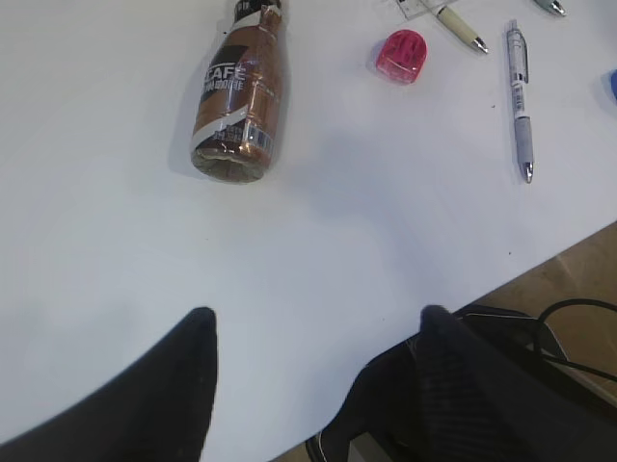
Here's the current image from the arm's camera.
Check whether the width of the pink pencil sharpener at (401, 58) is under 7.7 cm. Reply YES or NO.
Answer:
YES
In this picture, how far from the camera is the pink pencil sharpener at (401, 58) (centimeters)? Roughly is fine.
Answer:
Roughly 39 cm from the viewpoint.
